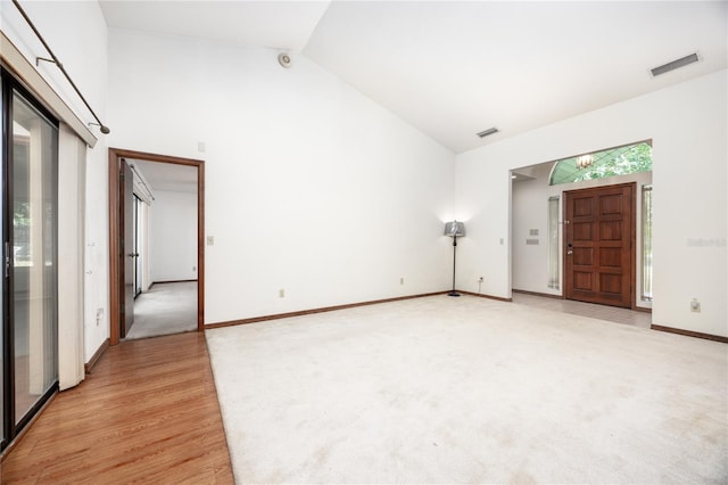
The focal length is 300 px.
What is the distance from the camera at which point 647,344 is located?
10.9ft

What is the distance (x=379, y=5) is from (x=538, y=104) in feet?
8.97

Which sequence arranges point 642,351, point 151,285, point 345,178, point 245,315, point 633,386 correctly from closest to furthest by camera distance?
point 633,386 < point 642,351 < point 245,315 < point 345,178 < point 151,285

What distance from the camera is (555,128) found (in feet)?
16.1

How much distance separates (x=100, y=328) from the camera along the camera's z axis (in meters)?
3.05

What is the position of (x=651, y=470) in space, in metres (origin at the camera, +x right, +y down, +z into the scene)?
(1.39, 1.11, 1.48)

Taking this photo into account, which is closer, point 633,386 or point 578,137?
point 633,386

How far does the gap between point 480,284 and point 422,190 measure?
223 cm

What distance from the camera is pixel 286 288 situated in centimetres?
445

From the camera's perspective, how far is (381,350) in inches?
123

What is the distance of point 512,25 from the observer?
11.1ft

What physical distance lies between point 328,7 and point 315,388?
4.06 metres

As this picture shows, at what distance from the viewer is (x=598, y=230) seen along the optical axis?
18.5 feet

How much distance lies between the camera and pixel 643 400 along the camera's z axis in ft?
6.98

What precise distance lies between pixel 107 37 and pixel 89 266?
257cm

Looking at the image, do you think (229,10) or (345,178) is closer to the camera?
(229,10)

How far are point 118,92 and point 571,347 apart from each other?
565 centimetres

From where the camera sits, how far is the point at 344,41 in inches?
164

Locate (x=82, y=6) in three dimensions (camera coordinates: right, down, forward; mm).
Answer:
(-2303, -1931, 2486)

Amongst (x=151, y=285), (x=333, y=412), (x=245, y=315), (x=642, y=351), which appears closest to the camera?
(x=333, y=412)

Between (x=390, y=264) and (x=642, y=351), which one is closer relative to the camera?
(x=642, y=351)

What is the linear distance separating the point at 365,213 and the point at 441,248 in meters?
2.09

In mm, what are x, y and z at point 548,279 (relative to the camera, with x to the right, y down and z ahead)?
(3887, 777, 6391)
